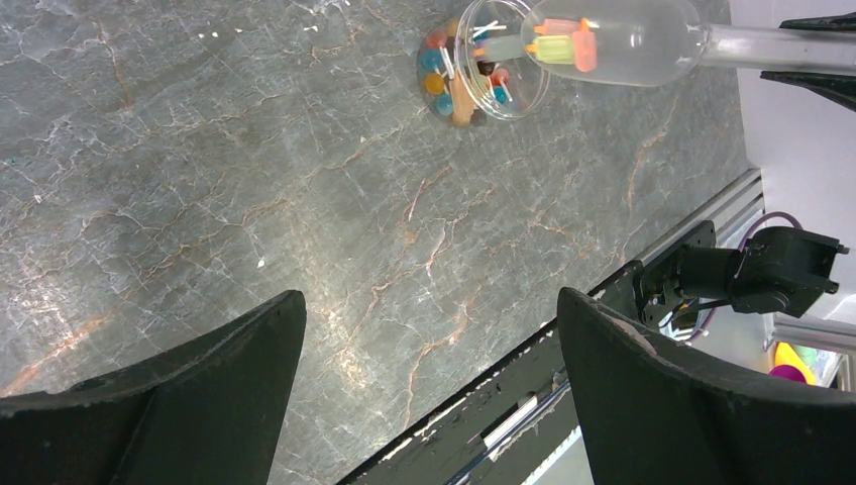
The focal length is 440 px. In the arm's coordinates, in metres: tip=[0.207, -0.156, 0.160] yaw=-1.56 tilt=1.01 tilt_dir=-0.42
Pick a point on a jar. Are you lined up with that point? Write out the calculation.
Jar: at (479, 86)
Spot straight below the gripper: (296, 273)
Gap right in the image ≈ 0.126 m
Gap up in the image ≈ 0.134 m
Image right, in the arm's axes = (cos(yaw), sin(yaw)) = (cos(-1.56), sin(-1.56)) = (0.011, -1.000)
Image up, in the arm's axes = (-sin(yaw), cos(yaw)) = (1.000, 0.011)
Move = gap right * image right + gap up * image up = 0.126 * (0.011, -1.000) + 0.134 * (1.000, 0.011) = (0.135, -0.125) m
Goal = tip + move = (0.207, -0.156) + (0.135, -0.125) = (0.342, -0.281) m
Length of the move = sqrt(0.135^2 + (-0.125)^2) = 0.184 m
Lined up (within 0.02 m)? 0.184 >= 0.02, so no
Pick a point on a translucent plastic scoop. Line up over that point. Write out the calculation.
Translucent plastic scoop: at (599, 40)
Spot straight below the gripper: (296, 273)
Gap right in the image ≈ 0.164 m
Gap up in the image ≈ 0.148 m
Image right, in the arm's axes = (cos(yaw), sin(yaw)) = (cos(-1.56), sin(-1.56)) = (0.011, -1.000)
Image up, in the arm's axes = (-sin(yaw), cos(yaw)) = (1.000, 0.011)
Move = gap right * image right + gap up * image up = 0.164 * (0.011, -1.000) + 0.148 * (1.000, 0.011) = (0.150, -0.162) m
Goal = tip + move = (0.207, -0.156) + (0.150, -0.162) = (0.357, -0.318) m
Length of the move = sqrt(0.150^2 + (-0.162)^2) = 0.221 m
Lined up before moving (within 0.02 m)? 0.221 >= 0.02, so no
